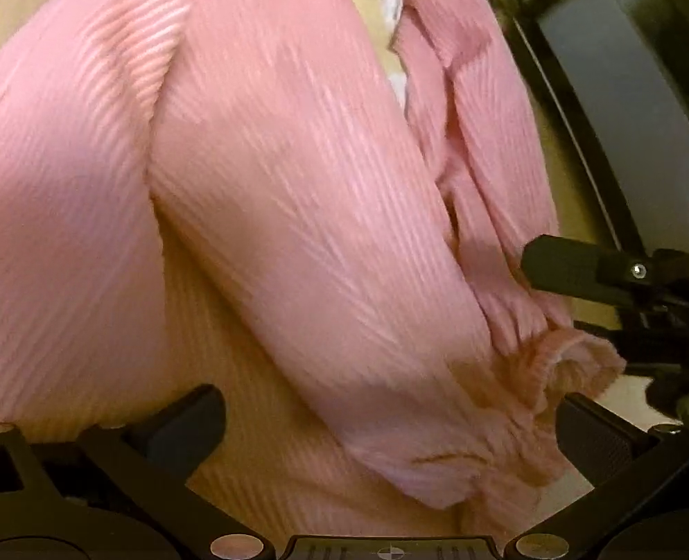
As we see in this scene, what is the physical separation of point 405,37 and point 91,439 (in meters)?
0.243

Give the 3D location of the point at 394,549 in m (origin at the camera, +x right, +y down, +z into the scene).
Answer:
(0.006, 0.035, 0.061)

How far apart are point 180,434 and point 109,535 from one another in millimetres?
49

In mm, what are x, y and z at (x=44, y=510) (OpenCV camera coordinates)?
(-46, 34, 62)

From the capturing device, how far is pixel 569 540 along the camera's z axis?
5.9 cm

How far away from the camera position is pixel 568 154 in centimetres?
42.3

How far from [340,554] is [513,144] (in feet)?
0.772

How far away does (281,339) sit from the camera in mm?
165

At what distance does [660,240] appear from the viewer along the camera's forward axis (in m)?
0.341

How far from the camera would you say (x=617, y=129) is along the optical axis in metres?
0.373

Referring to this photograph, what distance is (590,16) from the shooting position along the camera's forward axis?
0.390 meters

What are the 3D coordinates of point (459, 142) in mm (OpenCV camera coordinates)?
(56, -67, 241)

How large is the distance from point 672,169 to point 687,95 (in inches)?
2.55

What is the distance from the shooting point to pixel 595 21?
0.386m

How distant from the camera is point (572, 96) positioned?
40.6cm

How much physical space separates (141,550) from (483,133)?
0.774 feet

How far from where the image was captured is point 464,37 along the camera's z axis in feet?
0.826
